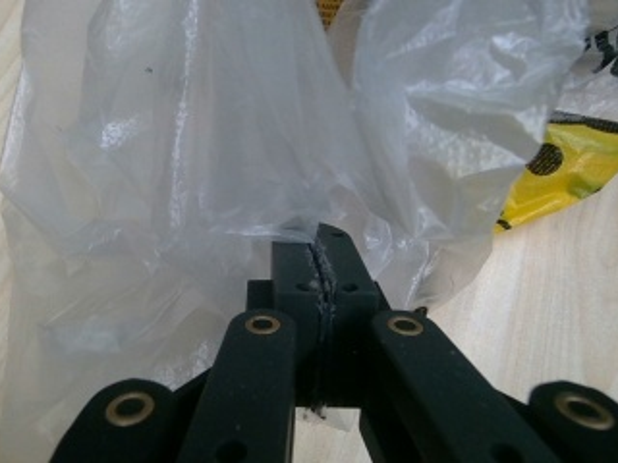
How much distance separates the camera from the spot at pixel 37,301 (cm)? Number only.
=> 14.4
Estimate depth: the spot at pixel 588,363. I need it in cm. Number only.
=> 16.8
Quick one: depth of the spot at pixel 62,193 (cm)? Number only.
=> 15.8
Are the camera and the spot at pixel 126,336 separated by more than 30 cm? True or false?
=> false
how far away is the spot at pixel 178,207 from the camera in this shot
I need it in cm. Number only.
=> 14.7
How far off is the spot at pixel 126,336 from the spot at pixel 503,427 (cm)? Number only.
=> 12.6
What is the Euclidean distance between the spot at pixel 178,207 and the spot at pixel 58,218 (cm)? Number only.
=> 5.1
